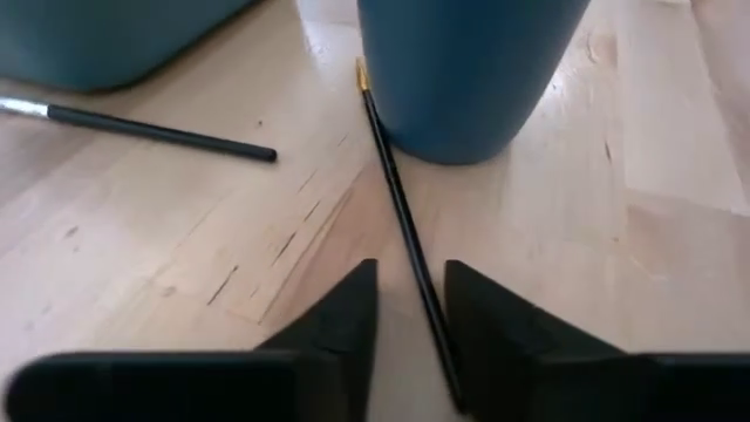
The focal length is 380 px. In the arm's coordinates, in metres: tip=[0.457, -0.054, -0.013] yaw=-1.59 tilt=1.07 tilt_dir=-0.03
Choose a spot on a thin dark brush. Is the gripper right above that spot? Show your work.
Thin dark brush: at (404, 223)
Where the gripper would land: (413, 280)
Gap right in the picture ≈ -0.002 m
Gap up in the picture ≈ 0.016 m
Picture right, in the arm's axes = (cos(yaw), sin(yaw)) = (cos(-1.59), sin(-1.59)) = (-0.019, -1.000)
Picture up, in the arm's axes = (-sin(yaw), cos(yaw)) = (1.000, -0.019)
Move = gap right × picture right + gap up × picture up = -0.002 × (-0.019, -1.000) + 0.016 × (1.000, -0.019) = (0.016, 0.002) m
New position = tip + move = (0.457, -0.054) + (0.016, 0.002) = (0.473, -0.052) m
Length of the move = √(0.016² + 0.002²) = 0.016 m
Lined up (within 0.02 m)? 0.016 < 0.02, so yes
